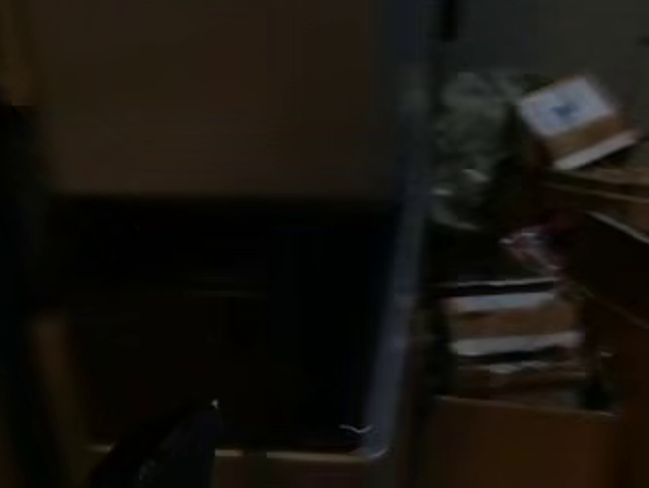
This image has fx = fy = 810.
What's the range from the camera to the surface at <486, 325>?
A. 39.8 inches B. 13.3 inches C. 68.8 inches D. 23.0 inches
A
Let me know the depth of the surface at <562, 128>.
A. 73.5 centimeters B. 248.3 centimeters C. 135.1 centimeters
C
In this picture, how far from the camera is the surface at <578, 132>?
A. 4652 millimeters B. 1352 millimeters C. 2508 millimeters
B
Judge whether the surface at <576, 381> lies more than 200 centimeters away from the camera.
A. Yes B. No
B
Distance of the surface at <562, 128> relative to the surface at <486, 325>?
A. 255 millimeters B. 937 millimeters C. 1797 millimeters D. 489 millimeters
D
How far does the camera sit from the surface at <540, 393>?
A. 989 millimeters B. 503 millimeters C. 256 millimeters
A
